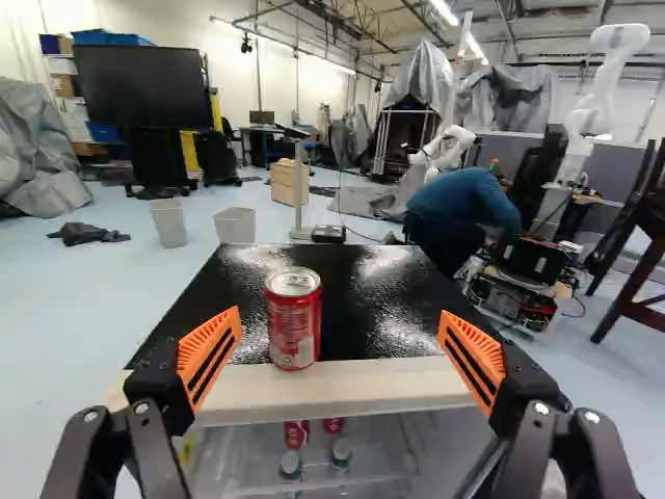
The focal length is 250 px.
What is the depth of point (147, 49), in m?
2.804
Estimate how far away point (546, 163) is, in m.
1.961
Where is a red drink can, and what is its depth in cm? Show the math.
Position in the image: (294, 318)
Opposite edges: (291, 267), (291, 370)
Size in pixels = 370 - 267 = 103 px
True size ≈ 11.7 cm
Distance = focal length * true size / size in pixels = 250 * 11.7 / 103 = 28.4 cm
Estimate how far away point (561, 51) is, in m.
5.685
